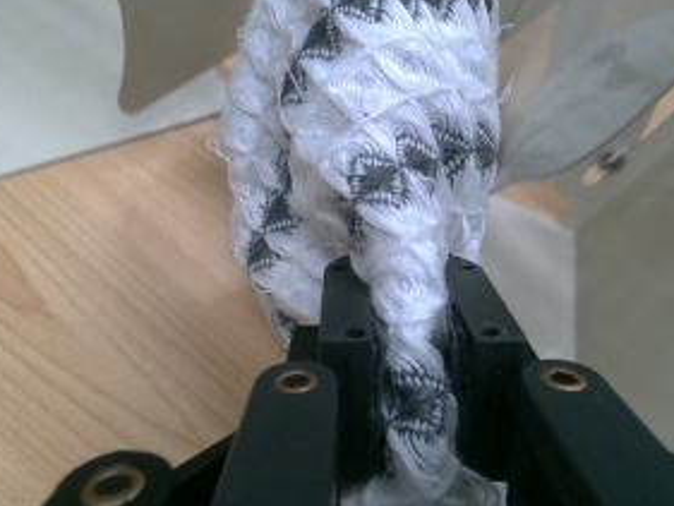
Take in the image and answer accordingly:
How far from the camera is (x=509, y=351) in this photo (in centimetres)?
7.4

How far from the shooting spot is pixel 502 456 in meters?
0.077

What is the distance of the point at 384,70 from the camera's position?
0.290ft

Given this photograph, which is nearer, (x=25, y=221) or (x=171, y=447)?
(x=171, y=447)

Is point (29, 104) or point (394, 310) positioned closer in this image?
point (394, 310)

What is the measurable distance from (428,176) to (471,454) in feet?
0.147

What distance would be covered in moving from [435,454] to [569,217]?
0.559 feet

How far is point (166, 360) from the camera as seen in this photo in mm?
137

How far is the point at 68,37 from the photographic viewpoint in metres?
0.188

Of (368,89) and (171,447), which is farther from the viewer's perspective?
(171,447)

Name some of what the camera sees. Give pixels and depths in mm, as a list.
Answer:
- patterned cloth (377, 128): 87 mm

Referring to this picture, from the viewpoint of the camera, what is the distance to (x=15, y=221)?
0.146 metres

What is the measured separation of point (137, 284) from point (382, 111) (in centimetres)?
9.2

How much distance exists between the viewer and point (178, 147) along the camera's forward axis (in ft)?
0.580

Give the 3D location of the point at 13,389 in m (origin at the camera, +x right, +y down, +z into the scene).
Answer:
(-0.075, 0.032, 0.123)

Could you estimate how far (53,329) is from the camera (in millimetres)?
133

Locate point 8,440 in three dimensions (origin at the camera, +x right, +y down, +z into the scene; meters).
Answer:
(-0.073, 0.042, 0.117)

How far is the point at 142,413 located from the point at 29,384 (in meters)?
0.027
